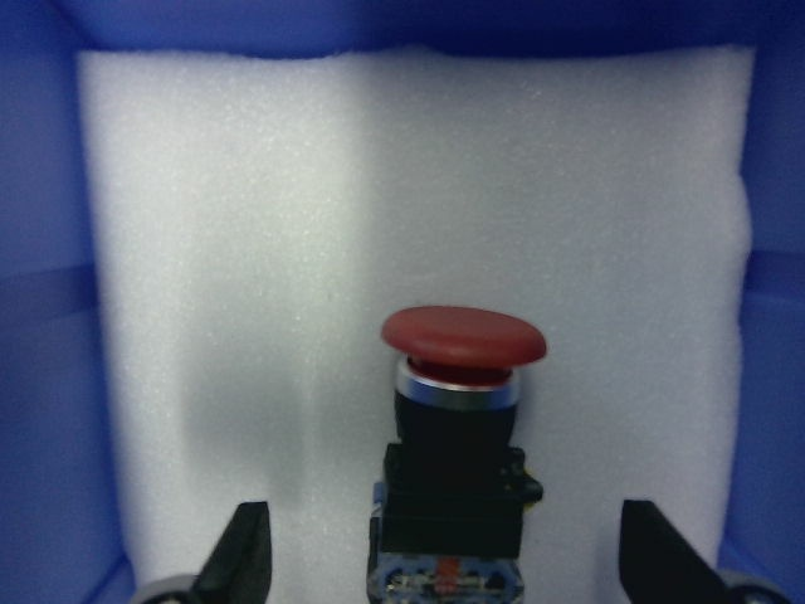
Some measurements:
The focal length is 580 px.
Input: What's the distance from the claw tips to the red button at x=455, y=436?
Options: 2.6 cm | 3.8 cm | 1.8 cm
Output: 3.8 cm
